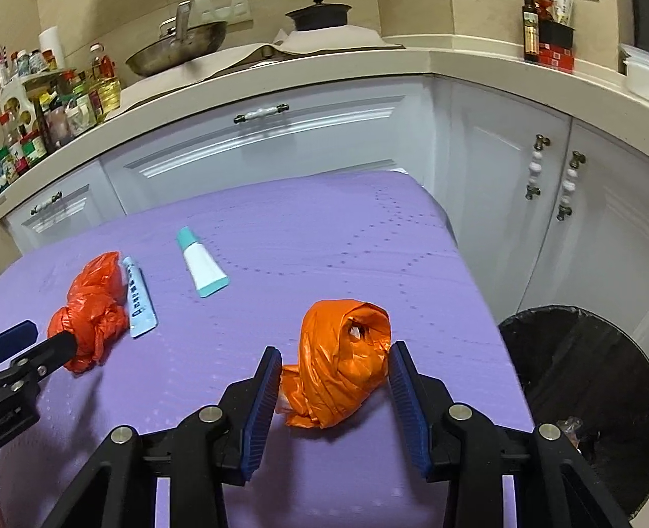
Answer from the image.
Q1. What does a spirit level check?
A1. It checks whether a surface is truly horizontal or vertical.

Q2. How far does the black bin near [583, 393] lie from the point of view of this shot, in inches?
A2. around 10.6 inches

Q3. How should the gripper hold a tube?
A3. Gently, around the middle, without squeezing hard.

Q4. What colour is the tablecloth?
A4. The tablecloth is purple.

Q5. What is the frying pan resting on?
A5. The frying pan is on the covered kitchen counter.

